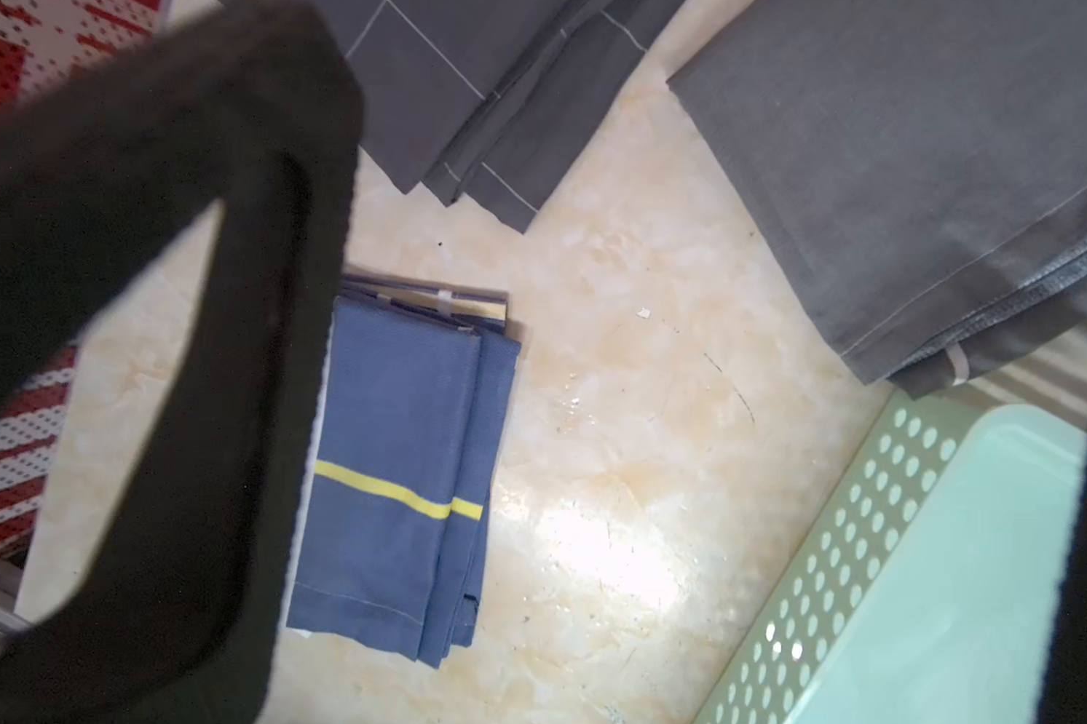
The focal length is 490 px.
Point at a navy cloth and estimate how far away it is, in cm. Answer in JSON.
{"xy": [395, 434], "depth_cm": 28.4}
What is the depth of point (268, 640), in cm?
6.4
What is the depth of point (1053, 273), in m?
0.20
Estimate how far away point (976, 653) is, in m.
0.27
